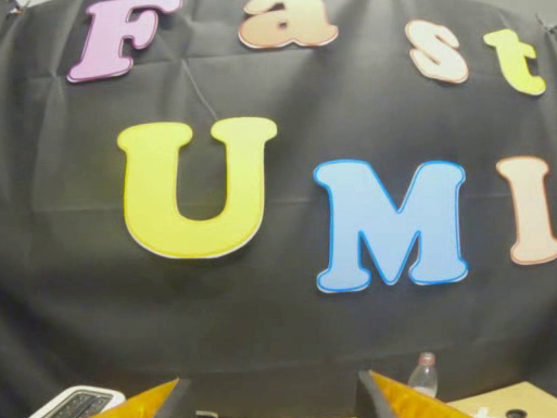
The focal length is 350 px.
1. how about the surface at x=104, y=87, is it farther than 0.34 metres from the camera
Yes
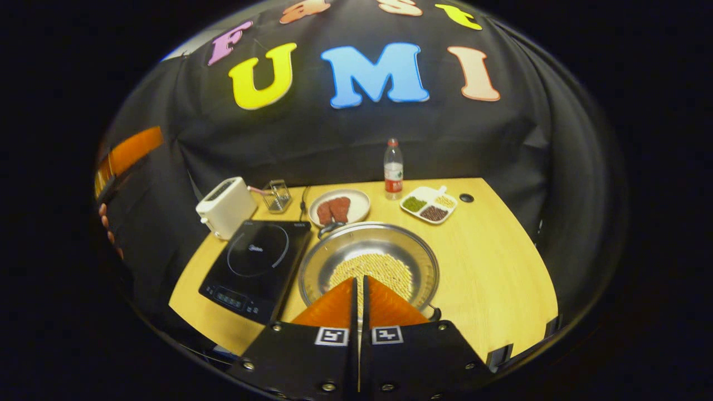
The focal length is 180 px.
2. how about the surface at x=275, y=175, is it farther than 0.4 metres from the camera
Yes
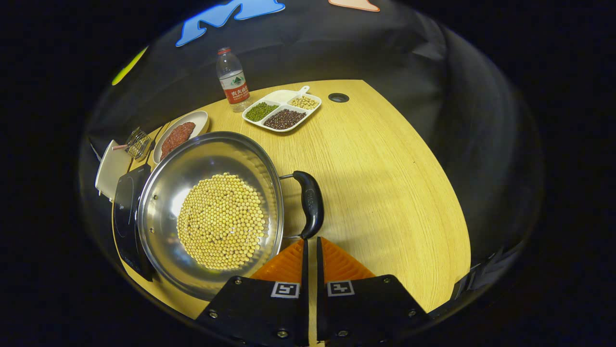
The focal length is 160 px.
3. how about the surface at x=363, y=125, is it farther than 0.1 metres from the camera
Yes
